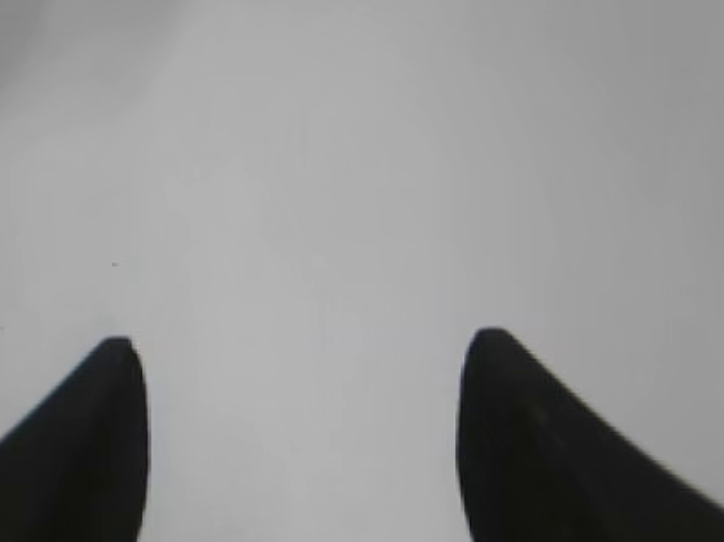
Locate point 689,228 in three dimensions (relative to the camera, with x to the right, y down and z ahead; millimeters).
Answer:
(136, -18, 373)

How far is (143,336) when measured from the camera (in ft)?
1.118

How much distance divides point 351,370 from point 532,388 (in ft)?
0.778

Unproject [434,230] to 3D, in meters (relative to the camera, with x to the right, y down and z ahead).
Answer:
(0.031, -0.017, 0.369)

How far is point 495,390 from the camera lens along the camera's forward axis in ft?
0.339

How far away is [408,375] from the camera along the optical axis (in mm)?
335

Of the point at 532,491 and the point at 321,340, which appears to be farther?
the point at 321,340

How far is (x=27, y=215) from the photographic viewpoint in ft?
1.213

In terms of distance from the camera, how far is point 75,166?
38.4cm

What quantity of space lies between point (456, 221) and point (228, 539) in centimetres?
15.8

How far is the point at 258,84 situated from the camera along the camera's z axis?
16.19 inches

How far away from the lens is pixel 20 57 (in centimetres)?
41.9

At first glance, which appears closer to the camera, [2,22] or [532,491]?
[532,491]

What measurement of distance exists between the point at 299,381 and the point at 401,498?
0.187 ft

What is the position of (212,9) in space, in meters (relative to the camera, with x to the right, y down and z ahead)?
(-0.076, -0.134, 0.438)

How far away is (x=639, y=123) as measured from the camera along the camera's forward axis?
1.319 ft

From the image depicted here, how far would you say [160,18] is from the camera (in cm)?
43.5

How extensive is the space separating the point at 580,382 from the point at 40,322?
21.1cm

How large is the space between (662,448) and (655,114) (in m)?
0.160

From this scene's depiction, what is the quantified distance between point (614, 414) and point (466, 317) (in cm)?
6.4
